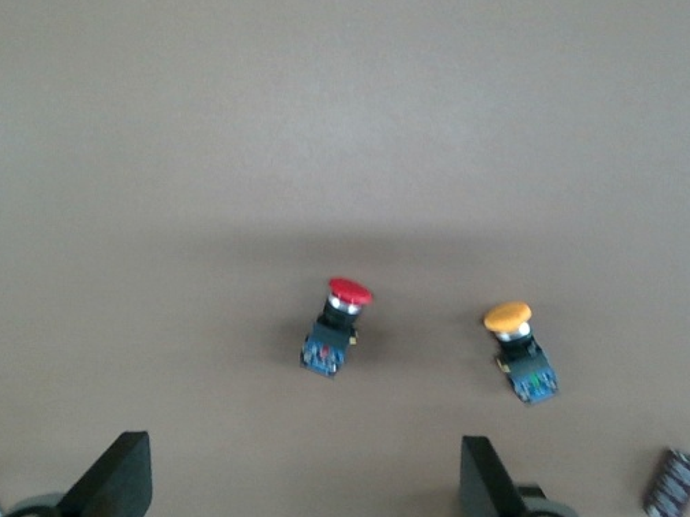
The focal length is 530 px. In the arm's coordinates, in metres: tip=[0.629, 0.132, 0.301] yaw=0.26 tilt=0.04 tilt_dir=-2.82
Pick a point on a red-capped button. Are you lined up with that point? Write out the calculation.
Red-capped button: at (349, 292)
Spot straight below the gripper: (344, 288)
Offset right in the picture ≈ 0.004 m
Offset up in the picture ≈ -0.003 m
Picture right, in the arm's axes = (cos(yaw), sin(yaw)) = (cos(0.26), sin(0.26)) = (0.966, 0.257)
Picture up, in the arm's axes = (-sin(yaw), cos(yaw)) = (-0.257, 0.966)
Move = offset right × picture right + offset up × picture up = 0.004 × (0.966, 0.257) + (-0.003) × (-0.257, 0.966) = (0.005, -0.002) m
Goal = tip + move = (0.629, 0.132) + (0.005, -0.002) = (0.634, 0.130) m
Length of the move = √(0.005² + (-0.002)²) = 0.005 m
Lined up (within 0.02 m)? 0.005 < 0.02, so yes
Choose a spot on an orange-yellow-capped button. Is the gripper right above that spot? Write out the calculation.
Orange-yellow-capped button: at (504, 319)
Spot straight below the gripper: (344, 288)
Offset right in the picture ≈ 0.133 m
Offset up in the picture ≈ -0.027 m
Picture right, in the arm's axes = (cos(yaw), sin(yaw)) = (cos(0.26), sin(0.26)) = (0.966, 0.257)
Picture up, in the arm's axes = (-sin(yaw), cos(yaw)) = (-0.257, 0.966)
Move = offset right × picture right + offset up × picture up = 0.133 × (0.966, 0.257) + (-0.027) × (-0.257, 0.966) = (0.135, 0.008) m
Goal = tip + move = (0.629, 0.132) + (0.135, 0.008) = (0.764, 0.140) m
Length of the move = √(0.135² + 0.008²) = 0.135 m
Lined up (within 0.02 m)? 0.135 ≥ 0.02, so no
